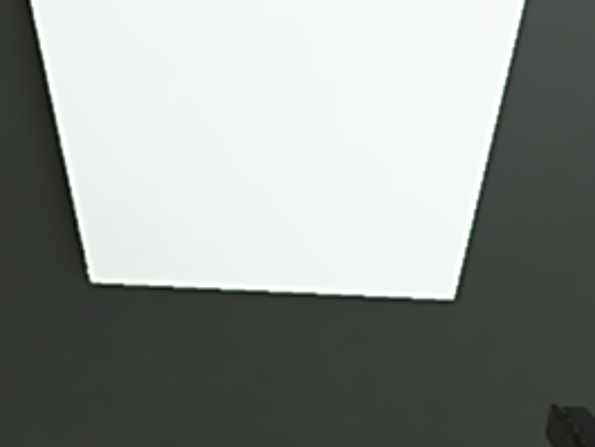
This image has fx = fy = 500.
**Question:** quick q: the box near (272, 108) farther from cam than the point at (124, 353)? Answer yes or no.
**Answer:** No

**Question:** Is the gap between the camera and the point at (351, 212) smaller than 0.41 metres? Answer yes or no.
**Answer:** Yes

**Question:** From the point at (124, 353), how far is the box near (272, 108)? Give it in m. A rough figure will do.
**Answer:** My estimate is 0.28 metres.

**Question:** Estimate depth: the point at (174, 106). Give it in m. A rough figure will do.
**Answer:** The depth is 0.27 metres.

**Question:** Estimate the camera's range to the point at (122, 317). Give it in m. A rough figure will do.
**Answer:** Estimated at 0.42 metres.

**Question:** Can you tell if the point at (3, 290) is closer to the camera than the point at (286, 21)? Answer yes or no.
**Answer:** No

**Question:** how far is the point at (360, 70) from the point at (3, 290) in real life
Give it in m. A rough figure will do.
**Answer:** Looks like 0.33 metres.

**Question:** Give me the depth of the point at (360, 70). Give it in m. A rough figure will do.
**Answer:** The point at (360, 70) sits about 0.25 metres away.

